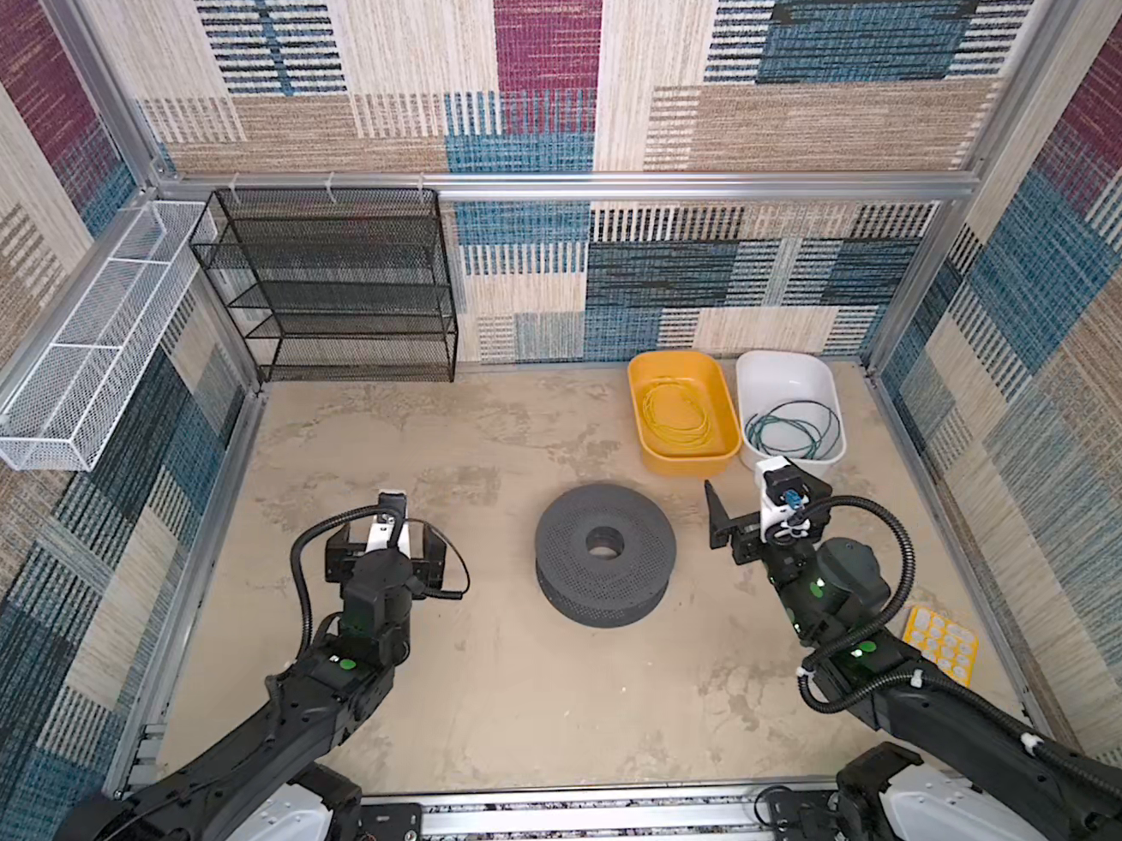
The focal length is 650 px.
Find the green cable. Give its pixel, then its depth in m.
(794, 429), 1.136 m
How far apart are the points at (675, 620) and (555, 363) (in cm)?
56.4
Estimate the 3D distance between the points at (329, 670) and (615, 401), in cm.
71.6
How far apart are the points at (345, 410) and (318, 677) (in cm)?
65.1
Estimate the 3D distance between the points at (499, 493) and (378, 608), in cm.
44.3
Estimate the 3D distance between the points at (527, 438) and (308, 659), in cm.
58.9
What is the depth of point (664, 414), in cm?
114.4
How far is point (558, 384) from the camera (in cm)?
121.4
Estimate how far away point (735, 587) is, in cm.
94.6
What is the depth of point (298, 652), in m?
0.661
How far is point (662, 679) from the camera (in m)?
0.856
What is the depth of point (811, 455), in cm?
110.7
